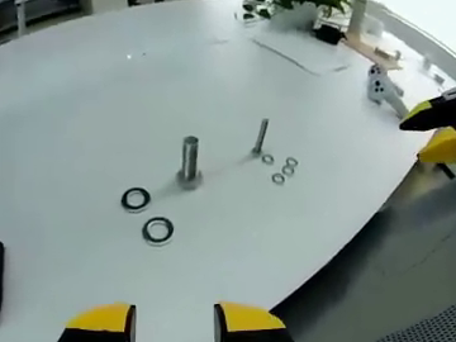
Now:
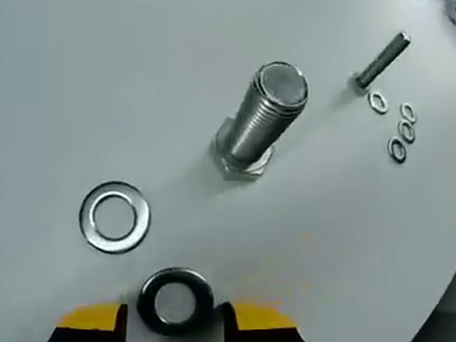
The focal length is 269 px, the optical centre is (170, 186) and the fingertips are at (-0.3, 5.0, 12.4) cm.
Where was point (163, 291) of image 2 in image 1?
[154, 225]
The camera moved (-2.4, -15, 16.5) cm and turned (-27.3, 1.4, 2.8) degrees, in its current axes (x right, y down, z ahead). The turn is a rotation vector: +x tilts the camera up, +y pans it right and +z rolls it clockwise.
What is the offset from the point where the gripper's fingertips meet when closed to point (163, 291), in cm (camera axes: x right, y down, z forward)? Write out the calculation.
In image 1: (154, 225)
Lens distortion: small
Without the rotation = (154, 225) rotated by (27.3, -1.4, -2.8) degrees = (145, 94)
Disparity in y = 94 - 291 = -197 px
Pixels from centre = 94 - 186 = -92 px
Depth = (focal length * move down - pixels from centre * move ahead) / disparity = (269 * (-15) - (-92) * 16.5) / (-197) = (-4035 - (-1518)) / (-197) = -2517 / (-197) = 12.8 cm
Right of the camera: about -0.3 cm
Down from the camera: about 5.2 cm
Offset = (right, down, depth) - fingertips = (-0.3, 5.2, 12.8) - (-0.3, 5.0, 12.4) = (0.0, 0.2, 0.4) cm
Would closing now pinch that exact spot? yes
